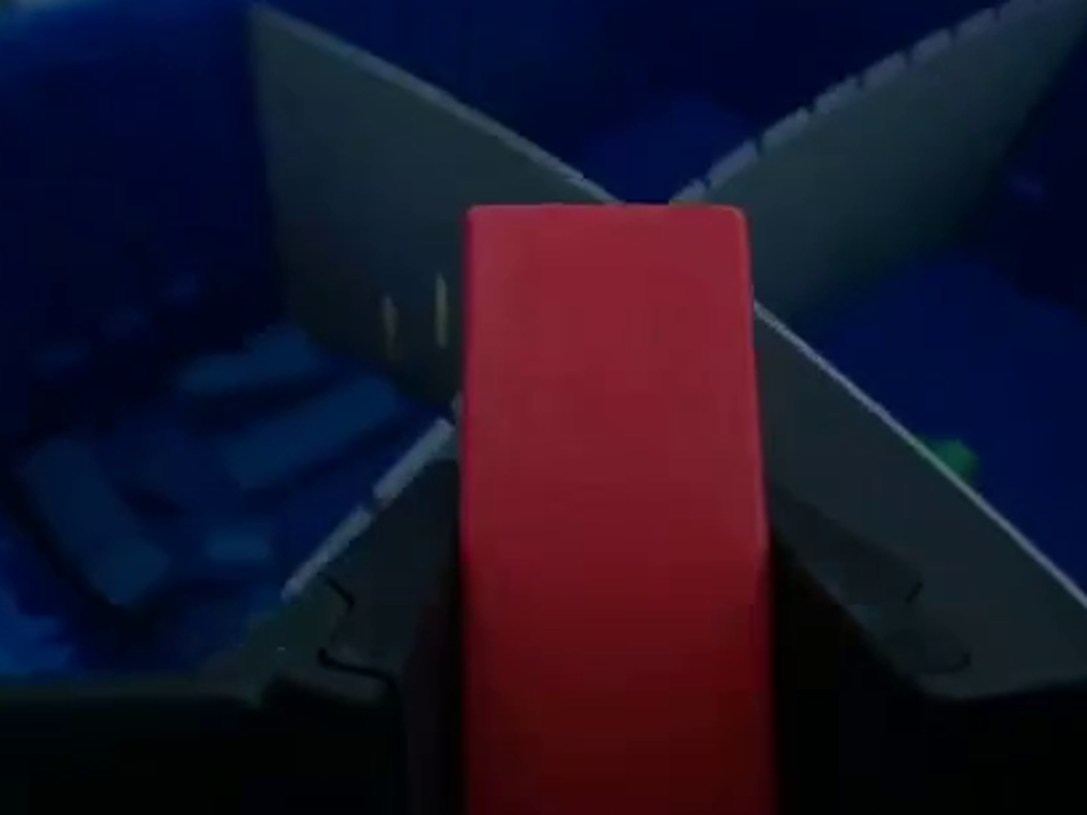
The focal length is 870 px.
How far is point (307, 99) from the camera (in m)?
0.36
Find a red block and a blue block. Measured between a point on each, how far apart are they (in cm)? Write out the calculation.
Red block: at (619, 731), depth ≈ 8.1 cm
Blue block: at (91, 523), depth ≈ 37.0 cm
Gap in the image plane ≈ 19.1 cm
Depth gap = 37.0 - 8.1 = 28.9 cm
Total distance = √(gap in the image plane² + depth gap²) = √(19.1² + 28.9²) = 34.6 cm
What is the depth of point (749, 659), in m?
0.08
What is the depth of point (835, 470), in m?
0.25
